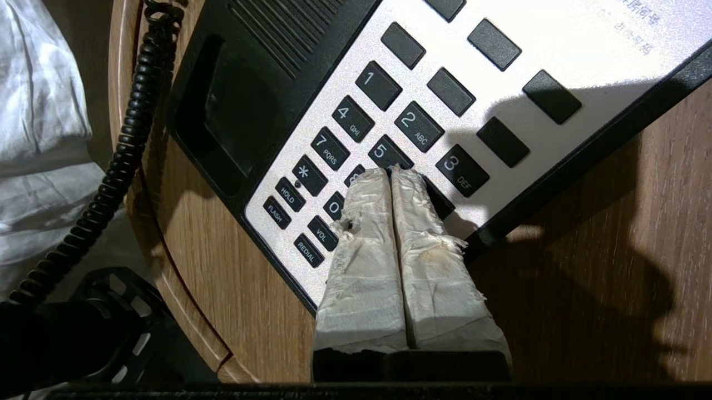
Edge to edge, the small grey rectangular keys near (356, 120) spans 11 mm.
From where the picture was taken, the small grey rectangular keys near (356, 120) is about 136 mm away.
